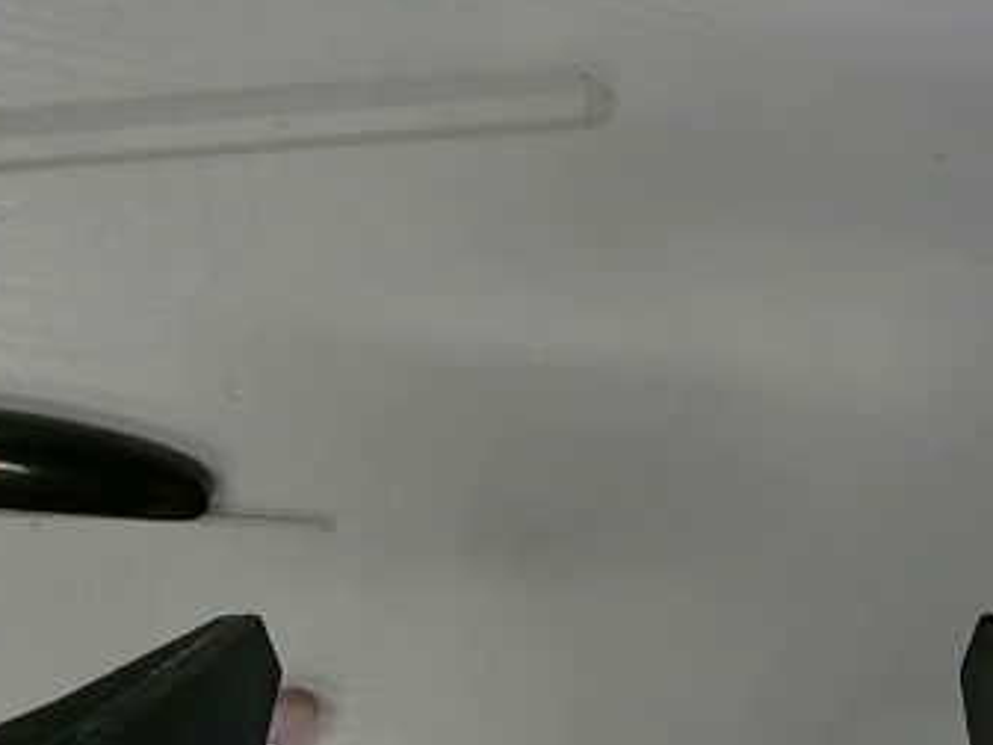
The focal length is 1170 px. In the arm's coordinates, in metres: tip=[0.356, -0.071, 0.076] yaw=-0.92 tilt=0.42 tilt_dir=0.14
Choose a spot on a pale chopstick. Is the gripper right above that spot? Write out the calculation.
Pale chopstick: pixel (149, 125)
Where the gripper would land: (531, 408)
Error right in the picture ≈ -0.056 m
Error up in the picture ≈ 0.054 m
Picture right, in the arm's axes = (cos(yaw), sin(yaw)) = (cos(-0.92), sin(-0.92)) = (0.606, -0.796)
Picture up, in the arm's axes = (-sin(yaw), cos(yaw)) = (0.796, 0.606)
Move = error right × picture right + error up × picture up = -0.056 × (0.606, -0.796) + 0.054 × (0.796, 0.606) = (0.009, 0.077) m
Target = tip + move = (0.356, -0.071) + (0.009, 0.077) = (0.365, 0.006) m
Length of the move = √(0.009² + 0.077²) = 0.078 m
Lined up (within 0.02 m)? 0.078 ≥ 0.02, so no
